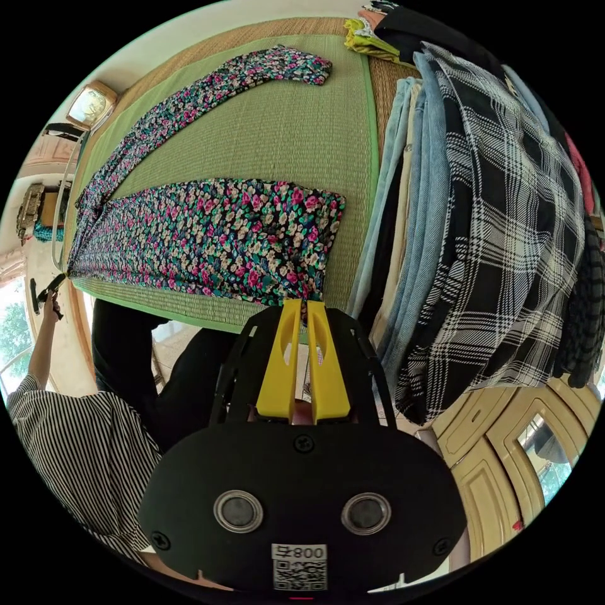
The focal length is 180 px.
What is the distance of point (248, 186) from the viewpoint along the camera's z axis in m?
0.162

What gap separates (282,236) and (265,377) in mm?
144

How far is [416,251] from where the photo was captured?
0.096 m

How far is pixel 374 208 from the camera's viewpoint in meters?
0.161

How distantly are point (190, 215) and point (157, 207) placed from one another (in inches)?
3.07

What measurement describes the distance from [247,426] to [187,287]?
0.680ft

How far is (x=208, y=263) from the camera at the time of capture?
0.618ft

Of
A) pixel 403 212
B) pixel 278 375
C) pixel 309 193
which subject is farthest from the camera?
pixel 309 193

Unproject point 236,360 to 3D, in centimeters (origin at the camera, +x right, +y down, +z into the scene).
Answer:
(-3.1, 2.4, 7.7)

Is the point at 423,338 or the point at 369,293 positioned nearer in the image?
the point at 423,338

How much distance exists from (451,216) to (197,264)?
0.799ft

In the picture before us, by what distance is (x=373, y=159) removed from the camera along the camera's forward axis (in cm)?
14.9

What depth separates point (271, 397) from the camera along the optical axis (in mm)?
64

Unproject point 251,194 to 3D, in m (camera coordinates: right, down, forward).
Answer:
(-0.057, -0.123, 0.164)

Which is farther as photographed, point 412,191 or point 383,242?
point 383,242

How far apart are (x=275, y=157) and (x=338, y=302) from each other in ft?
0.614

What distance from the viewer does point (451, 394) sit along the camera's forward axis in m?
0.082

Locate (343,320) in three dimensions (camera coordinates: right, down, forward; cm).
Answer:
(2.3, 0.7, 10.1)

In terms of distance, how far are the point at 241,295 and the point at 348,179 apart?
0.175 meters

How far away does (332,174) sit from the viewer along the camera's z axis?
6.35 inches

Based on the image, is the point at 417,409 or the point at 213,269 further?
the point at 213,269

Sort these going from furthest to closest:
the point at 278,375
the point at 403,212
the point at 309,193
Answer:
the point at 309,193
the point at 403,212
the point at 278,375

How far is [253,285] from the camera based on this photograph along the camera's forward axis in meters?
0.184
